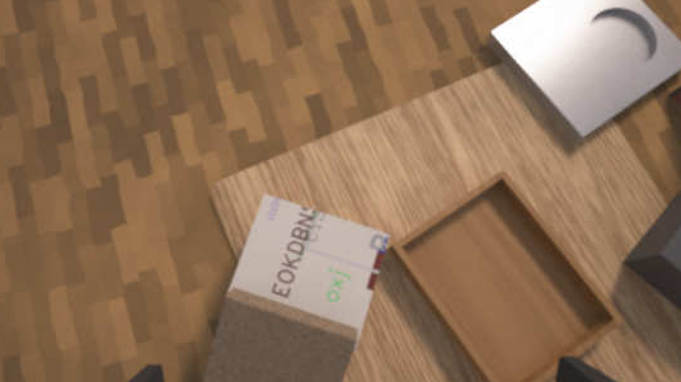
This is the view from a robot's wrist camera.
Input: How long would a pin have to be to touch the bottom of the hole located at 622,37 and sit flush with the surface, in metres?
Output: approximately 0.004 m
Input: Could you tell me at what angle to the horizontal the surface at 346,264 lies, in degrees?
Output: approximately 0°
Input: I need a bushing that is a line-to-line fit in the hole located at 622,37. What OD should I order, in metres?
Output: approximately 0.038 m
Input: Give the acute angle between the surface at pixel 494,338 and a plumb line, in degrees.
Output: approximately 90°
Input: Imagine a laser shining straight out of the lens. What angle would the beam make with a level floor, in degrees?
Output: approximately 72°
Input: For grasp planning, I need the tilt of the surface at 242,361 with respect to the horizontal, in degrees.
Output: approximately 25°
